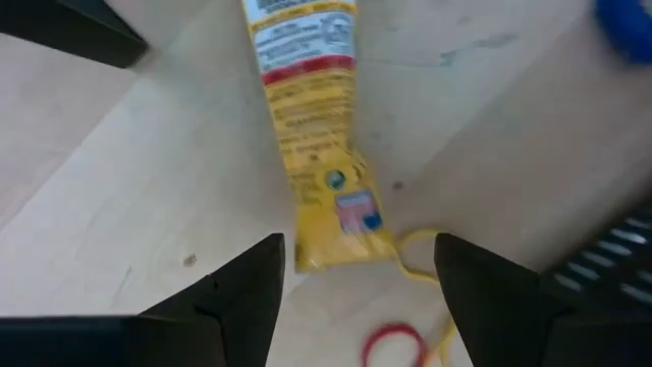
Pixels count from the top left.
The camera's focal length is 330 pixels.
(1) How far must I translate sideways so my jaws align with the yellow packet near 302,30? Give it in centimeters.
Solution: Close to 1.7 cm left.
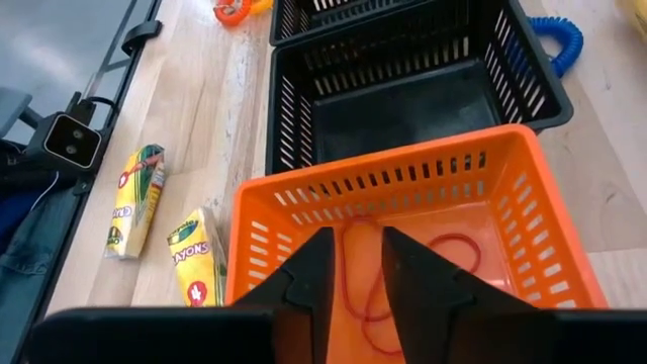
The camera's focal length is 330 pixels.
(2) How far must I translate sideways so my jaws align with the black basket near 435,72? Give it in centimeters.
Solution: Close to 7.2 cm right.
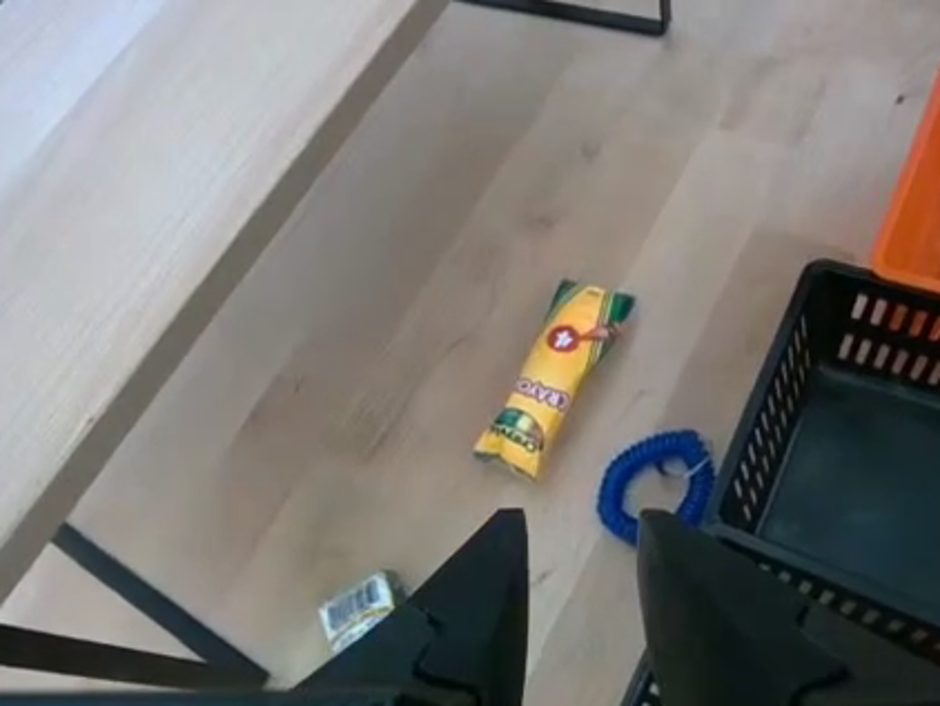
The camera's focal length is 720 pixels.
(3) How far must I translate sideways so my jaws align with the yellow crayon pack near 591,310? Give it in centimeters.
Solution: Close to 2.5 cm right.
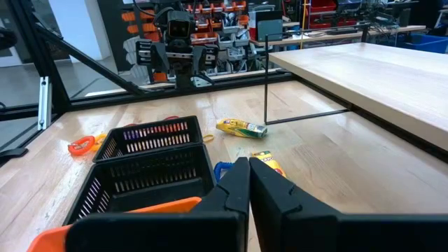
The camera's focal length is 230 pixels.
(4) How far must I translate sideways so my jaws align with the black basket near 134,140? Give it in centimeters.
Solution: Close to 17.7 cm left.
